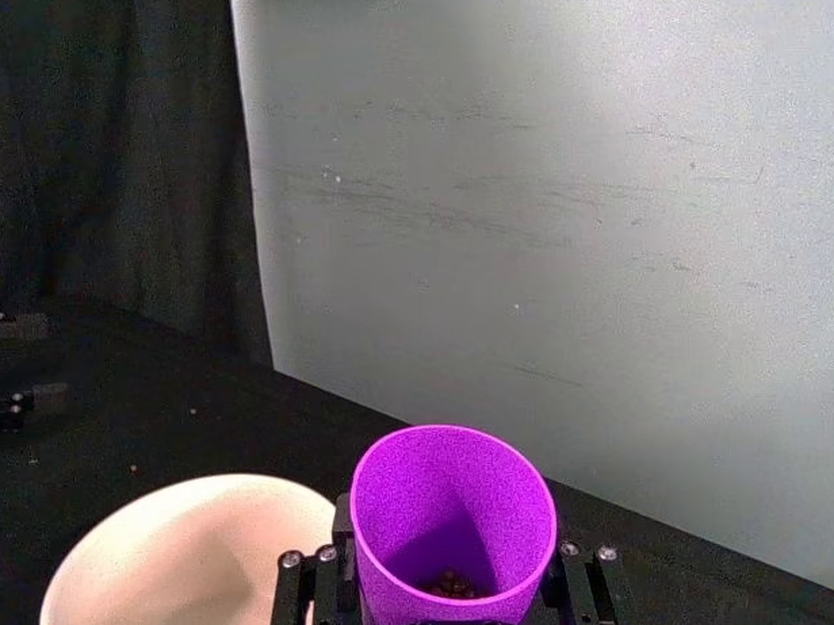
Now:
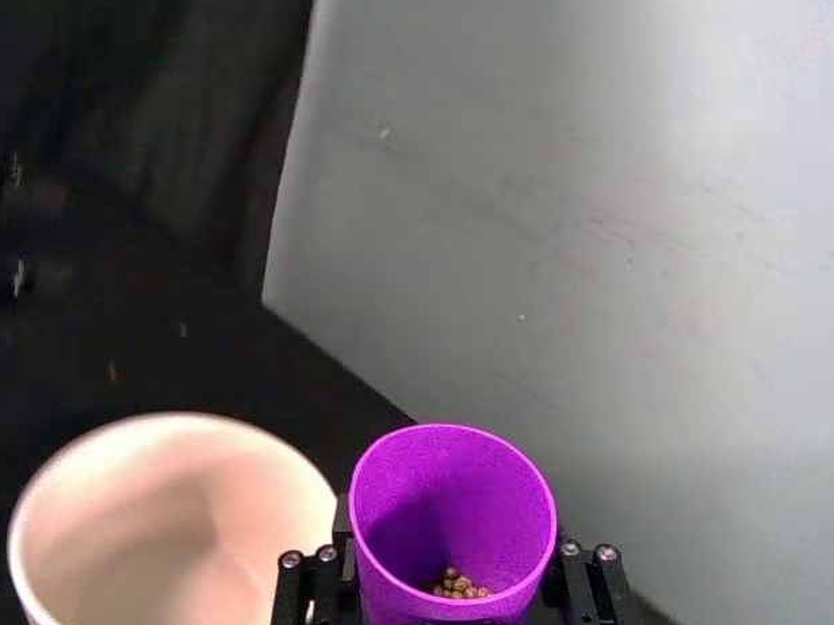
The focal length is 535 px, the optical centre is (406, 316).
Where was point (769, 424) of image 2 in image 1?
[786, 333]
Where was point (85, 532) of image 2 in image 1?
[120, 612]
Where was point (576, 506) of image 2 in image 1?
[631, 475]
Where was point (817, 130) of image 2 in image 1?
[725, 44]
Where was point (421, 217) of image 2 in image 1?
[395, 244]
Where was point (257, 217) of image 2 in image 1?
[246, 293]
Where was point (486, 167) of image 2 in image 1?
[439, 179]
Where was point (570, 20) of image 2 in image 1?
[469, 23]
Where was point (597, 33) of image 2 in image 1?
[497, 25]
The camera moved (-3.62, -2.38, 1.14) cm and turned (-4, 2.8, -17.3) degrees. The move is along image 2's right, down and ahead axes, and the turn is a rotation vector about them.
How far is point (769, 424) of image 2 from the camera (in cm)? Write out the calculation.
In image 1: (786, 333)
Lens distortion: small
Corrected for the turn = (786, 333) rotated by (4, -2.8, 17.3) degrees = (730, 400)
Parallax in x = 730 - 769 = -39 px
Pixels from centre = 730 - 406 = 324 px
Depth = (focal length * move right - pixels from centre * move ahead) / parallax = (535 * (-3.62) - 324 * 1.14) / (-39) = (-1936.7 - 369.36) / (-39) = -2306.06 / (-39) = 59.1 cm
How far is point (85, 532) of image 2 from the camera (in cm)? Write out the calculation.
In image 1: (120, 612)
Lens distortion: small
Corrected for the turn = (120, 612) rotated by (4, -2.8, 17.3) degrees = (24, 473)
Parallax in x = 24 - 85 = -61 px
Pixels from centre = 24 - 406 = -382 px
Depth = (focal length * move right - pixels from centre * move ahead) / parallax = (535 * (-3.62) - (-382) * 1.14) / (-61) = (-1936.7 - (-435.48)) / (-61) = -1501.22 / (-61) = 24.6 cm
